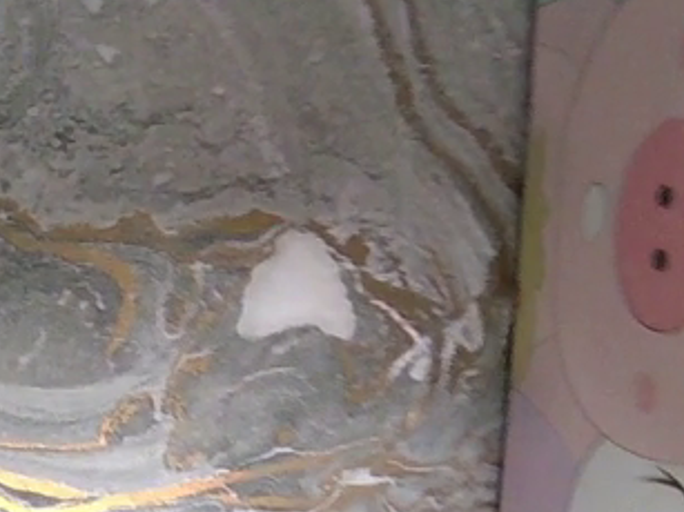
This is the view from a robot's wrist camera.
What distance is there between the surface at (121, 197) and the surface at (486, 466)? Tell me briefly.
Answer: Approximately 8.9 cm.
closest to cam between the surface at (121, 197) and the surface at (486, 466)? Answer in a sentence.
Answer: The closer one is the surface at (121, 197).
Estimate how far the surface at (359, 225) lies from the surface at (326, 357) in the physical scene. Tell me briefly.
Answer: Around 2.2 cm.
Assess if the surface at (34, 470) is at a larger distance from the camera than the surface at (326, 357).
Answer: No
